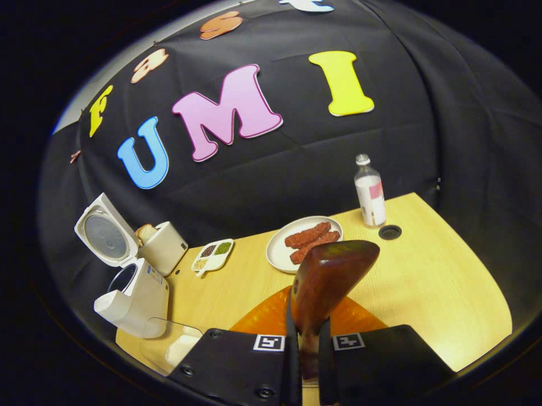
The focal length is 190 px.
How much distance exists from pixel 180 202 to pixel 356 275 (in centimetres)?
77.7

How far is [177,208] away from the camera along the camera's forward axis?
28.53 inches

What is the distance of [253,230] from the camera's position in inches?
28.33

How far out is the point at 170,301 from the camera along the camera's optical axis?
0.425 meters

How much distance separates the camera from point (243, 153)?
58.7 cm

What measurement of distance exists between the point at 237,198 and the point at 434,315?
0.672 m

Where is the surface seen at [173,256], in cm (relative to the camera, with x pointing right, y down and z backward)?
(-40.9, 23.6, -62.3)

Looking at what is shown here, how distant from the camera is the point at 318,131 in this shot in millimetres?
520

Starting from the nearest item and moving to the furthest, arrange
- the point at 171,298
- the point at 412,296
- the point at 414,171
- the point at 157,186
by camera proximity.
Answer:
the point at 412,296 < the point at 171,298 < the point at 414,171 < the point at 157,186

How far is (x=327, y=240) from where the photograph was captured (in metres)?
0.393

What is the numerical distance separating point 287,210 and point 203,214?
13.81 inches

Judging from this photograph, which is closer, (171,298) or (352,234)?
(352,234)

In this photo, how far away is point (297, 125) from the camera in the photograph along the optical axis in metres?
0.521

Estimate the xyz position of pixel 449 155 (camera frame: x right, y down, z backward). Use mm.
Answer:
(646, -217, -399)

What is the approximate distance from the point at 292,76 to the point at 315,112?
0.171 metres

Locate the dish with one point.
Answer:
[172, 347]

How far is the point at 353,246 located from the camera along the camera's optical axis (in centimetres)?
6.6

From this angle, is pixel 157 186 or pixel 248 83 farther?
pixel 157 186

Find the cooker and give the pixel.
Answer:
[132,296]
